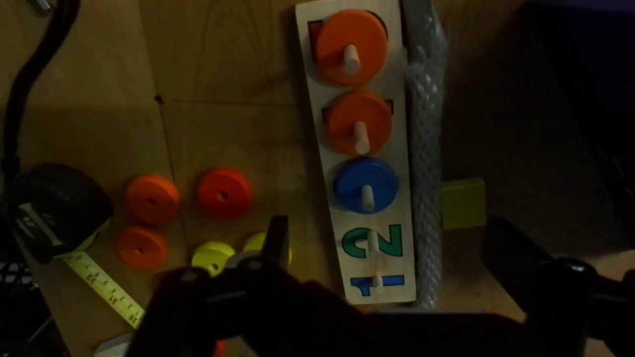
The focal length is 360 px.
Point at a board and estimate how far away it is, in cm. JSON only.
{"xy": [357, 267], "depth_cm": 26.5}
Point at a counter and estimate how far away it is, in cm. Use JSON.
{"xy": [243, 138], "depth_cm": 23.7}
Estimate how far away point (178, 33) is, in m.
0.210
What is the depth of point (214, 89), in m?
0.224
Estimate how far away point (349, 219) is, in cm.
24.5
